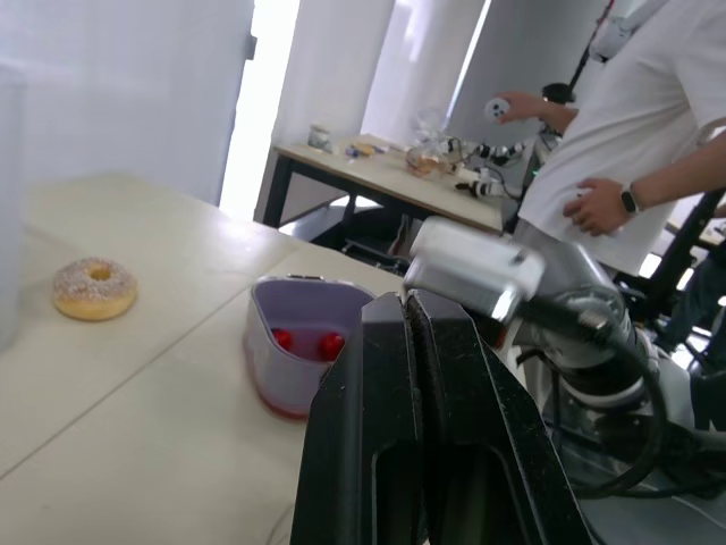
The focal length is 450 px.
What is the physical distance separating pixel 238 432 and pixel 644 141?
94.6cm

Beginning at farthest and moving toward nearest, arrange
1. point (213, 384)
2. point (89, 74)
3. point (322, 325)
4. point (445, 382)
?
point (89, 74)
point (322, 325)
point (213, 384)
point (445, 382)

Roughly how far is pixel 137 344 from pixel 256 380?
129 mm

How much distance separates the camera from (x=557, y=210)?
954 mm

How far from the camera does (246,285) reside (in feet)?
1.95

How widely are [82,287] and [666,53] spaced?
3.490 feet

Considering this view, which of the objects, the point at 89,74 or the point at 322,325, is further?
the point at 89,74

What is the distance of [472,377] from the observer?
6.4 centimetres

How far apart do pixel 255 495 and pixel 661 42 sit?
1.05 metres

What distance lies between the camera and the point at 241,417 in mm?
391

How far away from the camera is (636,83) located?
0.89 m

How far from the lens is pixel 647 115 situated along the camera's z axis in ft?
2.91

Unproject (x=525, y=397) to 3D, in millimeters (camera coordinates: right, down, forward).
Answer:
(24, 18, 65)

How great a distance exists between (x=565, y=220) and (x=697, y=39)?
0.40 metres

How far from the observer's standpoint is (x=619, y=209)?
0.85 metres

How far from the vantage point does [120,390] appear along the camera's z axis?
0.38 meters

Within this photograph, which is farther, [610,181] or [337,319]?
[610,181]

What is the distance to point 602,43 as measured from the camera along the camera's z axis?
1024 mm

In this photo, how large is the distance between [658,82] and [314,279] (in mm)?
833

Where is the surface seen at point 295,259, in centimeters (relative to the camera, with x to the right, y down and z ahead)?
(-11.1, -2.4, 73.1)

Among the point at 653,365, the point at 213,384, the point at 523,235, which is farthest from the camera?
the point at 523,235

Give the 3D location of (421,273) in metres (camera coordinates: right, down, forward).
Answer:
(0.020, 0.000, 0.158)

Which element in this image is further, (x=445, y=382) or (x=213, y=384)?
(x=213, y=384)
